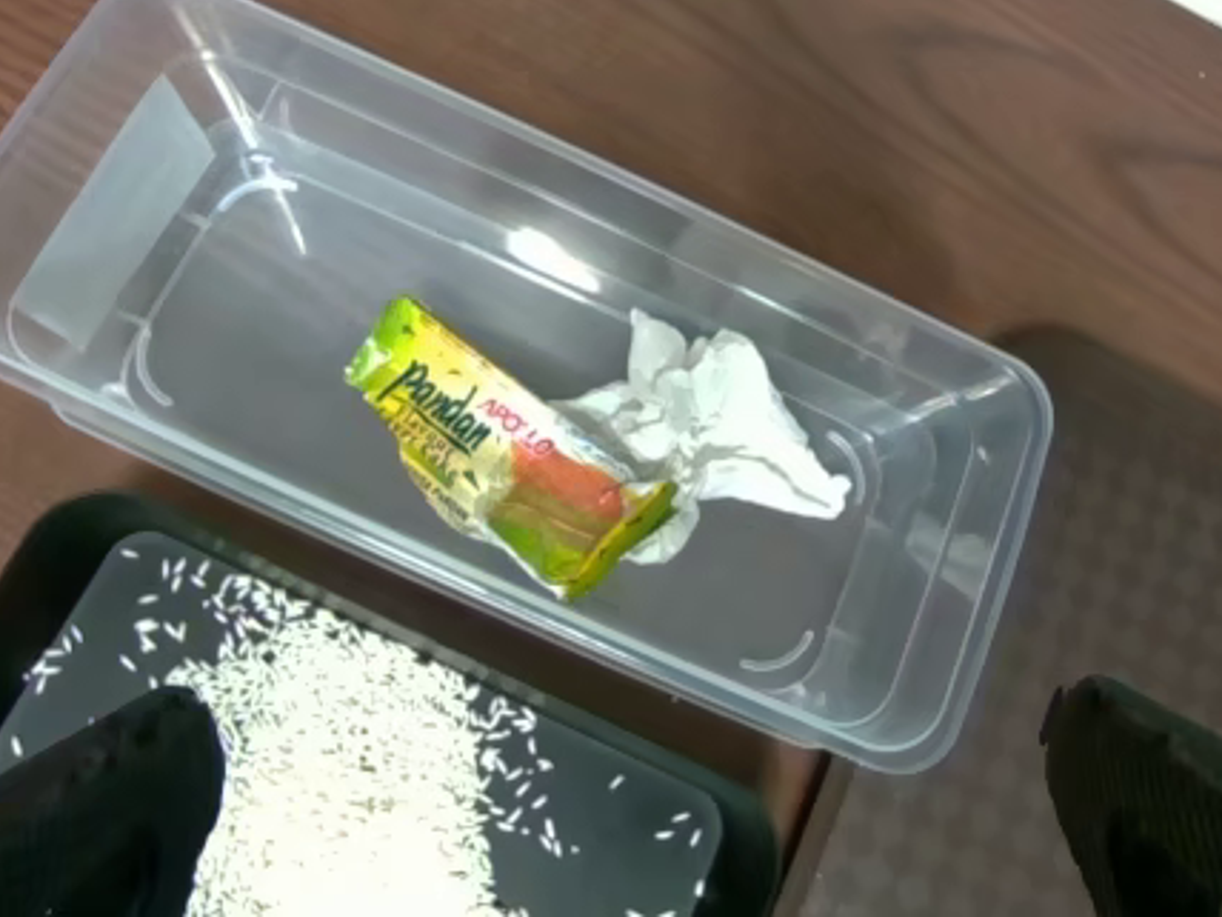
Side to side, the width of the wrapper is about 5.5 cm.
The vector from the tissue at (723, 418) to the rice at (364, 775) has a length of 18.2 cm.
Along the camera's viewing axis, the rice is 33.0 cm out.
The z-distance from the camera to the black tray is 32.5 cm.
